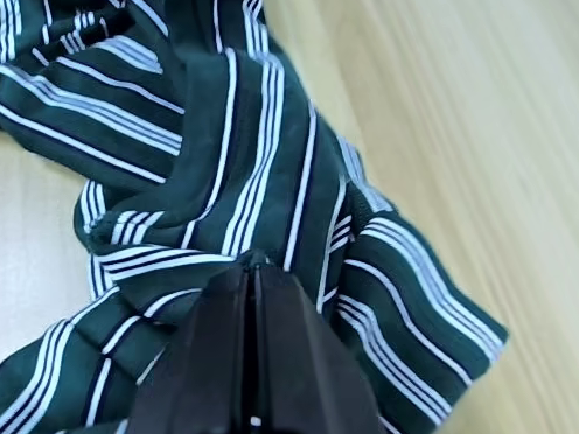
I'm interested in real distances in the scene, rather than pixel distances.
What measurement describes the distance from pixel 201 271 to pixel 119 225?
0.04 meters

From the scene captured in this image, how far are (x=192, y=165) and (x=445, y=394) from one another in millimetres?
121

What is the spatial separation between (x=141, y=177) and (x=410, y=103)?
161 mm

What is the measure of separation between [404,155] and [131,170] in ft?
0.47

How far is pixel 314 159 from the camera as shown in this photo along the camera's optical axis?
13.1 centimetres

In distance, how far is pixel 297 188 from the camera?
0.12m

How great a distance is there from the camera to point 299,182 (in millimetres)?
126

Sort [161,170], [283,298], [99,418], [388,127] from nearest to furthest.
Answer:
1. [283,298]
2. [99,418]
3. [161,170]
4. [388,127]

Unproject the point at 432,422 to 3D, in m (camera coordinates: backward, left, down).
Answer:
(-0.117, -0.047, 0.068)

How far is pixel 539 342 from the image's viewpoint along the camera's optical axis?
17.4 centimetres

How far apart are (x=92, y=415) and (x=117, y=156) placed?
0.10 meters

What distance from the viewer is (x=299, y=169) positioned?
12.8 cm

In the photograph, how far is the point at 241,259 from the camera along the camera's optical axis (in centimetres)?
11.2

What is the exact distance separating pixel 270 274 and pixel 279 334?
2.2 cm

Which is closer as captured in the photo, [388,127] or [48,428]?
[48,428]

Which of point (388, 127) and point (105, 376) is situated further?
point (388, 127)

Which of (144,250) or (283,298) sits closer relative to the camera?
(283,298)

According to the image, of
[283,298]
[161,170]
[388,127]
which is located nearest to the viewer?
[283,298]

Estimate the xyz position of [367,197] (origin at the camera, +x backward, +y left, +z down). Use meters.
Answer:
(-0.145, -0.031, -0.008)

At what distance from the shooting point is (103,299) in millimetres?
123

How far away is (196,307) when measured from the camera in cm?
7.3

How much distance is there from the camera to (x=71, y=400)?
10.5 cm

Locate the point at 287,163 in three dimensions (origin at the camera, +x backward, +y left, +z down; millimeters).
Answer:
(-129, 1, -19)
